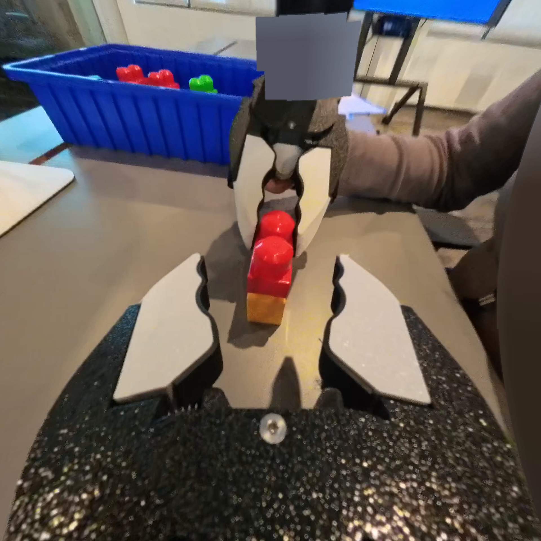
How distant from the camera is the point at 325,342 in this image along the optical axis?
7.5 centimetres

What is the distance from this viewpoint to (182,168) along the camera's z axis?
0.374 meters

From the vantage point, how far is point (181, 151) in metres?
0.384

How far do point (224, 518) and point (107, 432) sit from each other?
3.3cm

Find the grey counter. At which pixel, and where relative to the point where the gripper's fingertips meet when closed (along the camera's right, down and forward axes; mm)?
(117, 248), offset (-172, -16, 110)

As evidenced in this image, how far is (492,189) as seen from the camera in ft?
1.019

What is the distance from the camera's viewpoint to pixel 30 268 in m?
0.229

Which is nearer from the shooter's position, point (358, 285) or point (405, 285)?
point (358, 285)

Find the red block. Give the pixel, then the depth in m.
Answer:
(270,268), 0.153 m

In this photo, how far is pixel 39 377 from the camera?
6.64 inches

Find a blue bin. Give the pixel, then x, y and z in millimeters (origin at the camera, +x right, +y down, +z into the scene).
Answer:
(140, 123), at (-202, -229, 353)

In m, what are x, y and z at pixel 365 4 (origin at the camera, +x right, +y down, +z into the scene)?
(0.768, -2.157, 1.844)

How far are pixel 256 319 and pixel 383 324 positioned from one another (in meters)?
0.136

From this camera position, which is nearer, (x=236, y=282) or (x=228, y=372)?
(x=228, y=372)

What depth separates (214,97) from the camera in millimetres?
305

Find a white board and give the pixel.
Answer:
[26, 190]

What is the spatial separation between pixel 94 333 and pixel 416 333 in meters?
0.232

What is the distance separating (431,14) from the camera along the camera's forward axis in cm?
184.1

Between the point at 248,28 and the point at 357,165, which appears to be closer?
the point at 357,165

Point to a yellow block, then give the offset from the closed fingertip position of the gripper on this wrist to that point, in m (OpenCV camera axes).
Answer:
(266, 312), offset (-0.004, 0.044, 0.049)

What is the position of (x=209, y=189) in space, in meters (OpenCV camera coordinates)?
(-0.092, -0.121, 0.341)

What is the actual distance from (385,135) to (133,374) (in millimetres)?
374

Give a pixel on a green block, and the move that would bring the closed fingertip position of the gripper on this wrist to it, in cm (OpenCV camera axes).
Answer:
[202,84], offset (-12.4, -33.2, 27.1)
